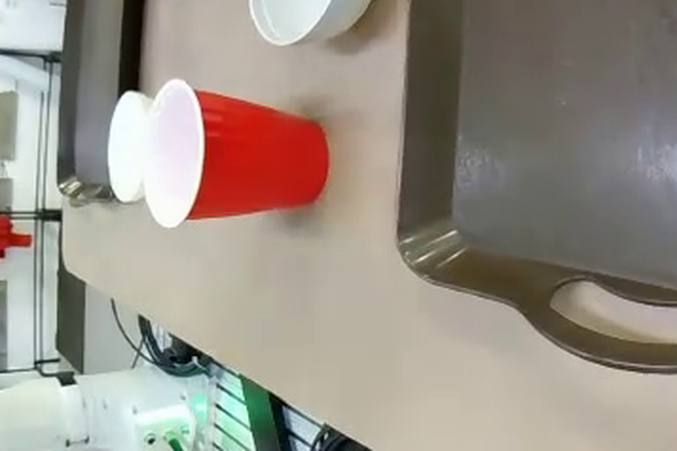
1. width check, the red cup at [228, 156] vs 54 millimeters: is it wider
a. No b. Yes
b. Yes
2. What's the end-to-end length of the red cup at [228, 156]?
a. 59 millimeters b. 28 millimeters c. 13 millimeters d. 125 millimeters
d. 125 millimeters
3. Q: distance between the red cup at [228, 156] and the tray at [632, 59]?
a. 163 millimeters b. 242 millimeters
b. 242 millimeters
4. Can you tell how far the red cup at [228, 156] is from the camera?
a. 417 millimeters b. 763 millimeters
a. 417 millimeters
